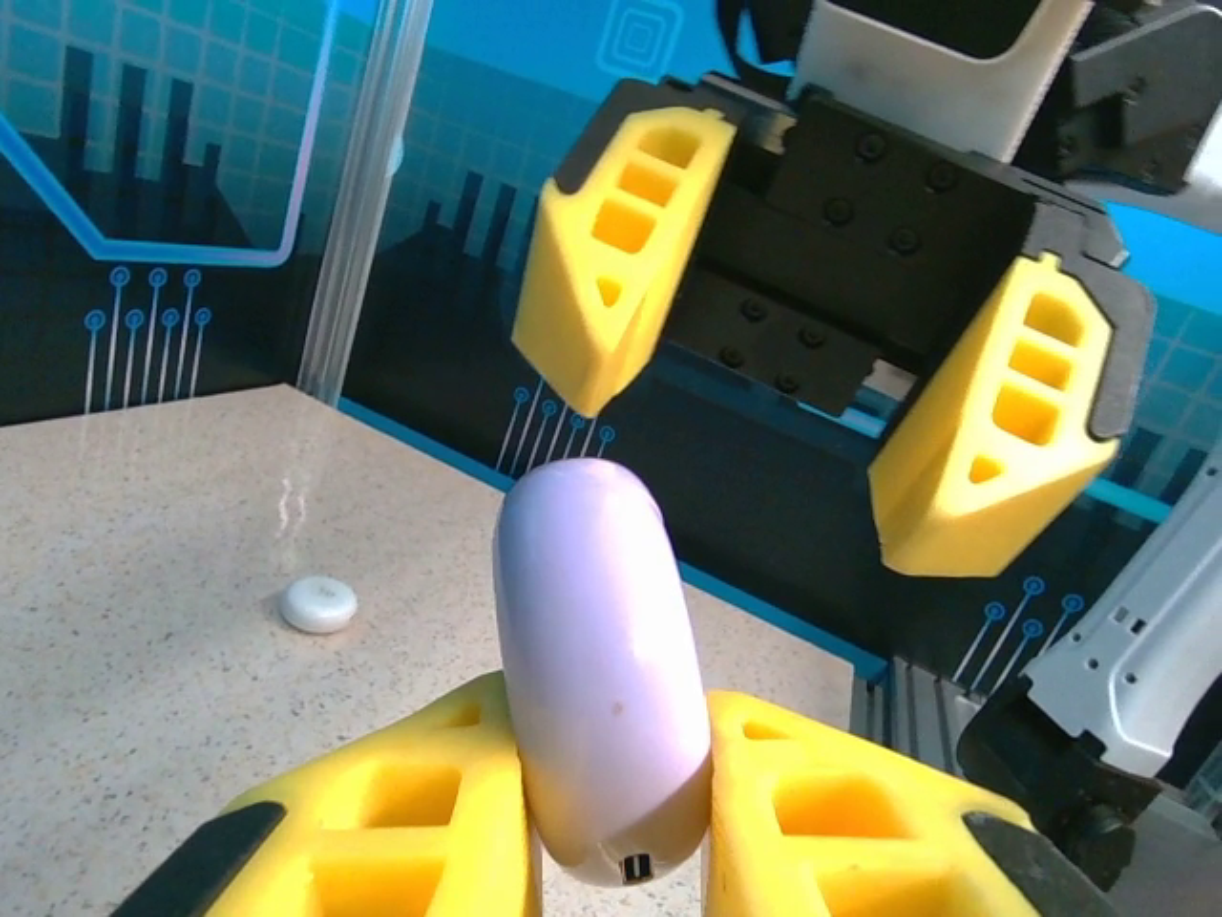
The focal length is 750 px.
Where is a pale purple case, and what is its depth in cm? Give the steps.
Pixel: (596, 669)
Endpoints: (564, 461), (639, 881)
Apparent size = sqrt((639 - 564)**2 + (881 - 461)**2) = 427 px
Physical size ~ 4.2 cm
Distance = focal length * physical size / apparent size = 750 * 4.2 / 427 = 7.4 cm
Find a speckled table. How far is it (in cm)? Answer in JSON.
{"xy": [153, 574], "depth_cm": 49.3}
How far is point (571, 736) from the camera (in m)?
0.069
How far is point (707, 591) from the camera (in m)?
0.774
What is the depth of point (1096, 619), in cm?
39.8
